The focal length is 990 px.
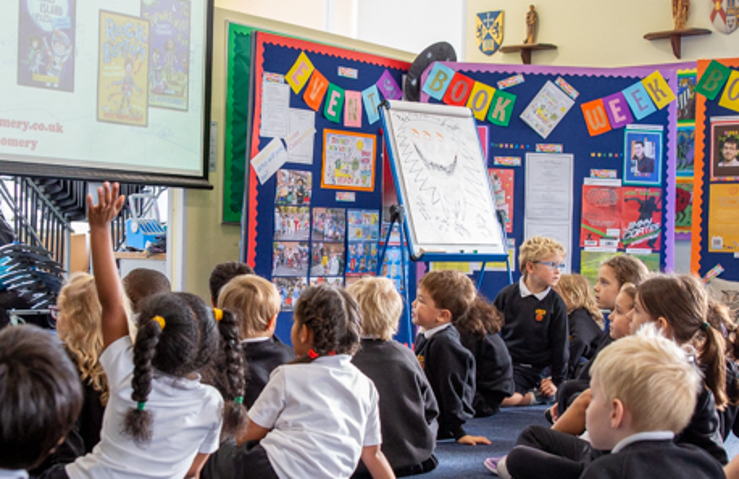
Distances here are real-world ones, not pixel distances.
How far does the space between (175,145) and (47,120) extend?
2.64ft

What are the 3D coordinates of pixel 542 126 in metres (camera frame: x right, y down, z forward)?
(1.13, -0.74, 6.53)

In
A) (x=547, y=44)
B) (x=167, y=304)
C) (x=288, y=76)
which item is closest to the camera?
(x=167, y=304)

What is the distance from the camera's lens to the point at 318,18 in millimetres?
9626

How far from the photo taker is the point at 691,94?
731 cm

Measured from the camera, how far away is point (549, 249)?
4.78m

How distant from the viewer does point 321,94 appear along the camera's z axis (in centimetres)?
590

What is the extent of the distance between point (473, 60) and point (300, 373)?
21.6 feet

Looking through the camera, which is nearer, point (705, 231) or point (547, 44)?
point (705, 231)

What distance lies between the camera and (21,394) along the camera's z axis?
1371 millimetres

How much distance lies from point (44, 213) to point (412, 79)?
8.48ft

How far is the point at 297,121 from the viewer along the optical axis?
5.80 meters

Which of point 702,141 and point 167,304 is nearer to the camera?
point 167,304

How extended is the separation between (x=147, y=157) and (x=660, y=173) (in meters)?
3.28

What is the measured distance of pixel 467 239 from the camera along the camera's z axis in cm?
592

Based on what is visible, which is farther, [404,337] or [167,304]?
[404,337]

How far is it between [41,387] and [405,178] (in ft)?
14.9

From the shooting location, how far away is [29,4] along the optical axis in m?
4.86

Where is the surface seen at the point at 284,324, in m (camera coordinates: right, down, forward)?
(-0.50, 0.51, 5.85)

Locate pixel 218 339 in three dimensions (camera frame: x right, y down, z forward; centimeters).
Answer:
(-36, 24, 231)

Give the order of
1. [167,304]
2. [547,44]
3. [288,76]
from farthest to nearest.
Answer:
[547,44] → [288,76] → [167,304]

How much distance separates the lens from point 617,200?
6467mm

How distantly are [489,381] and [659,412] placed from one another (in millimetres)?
2702
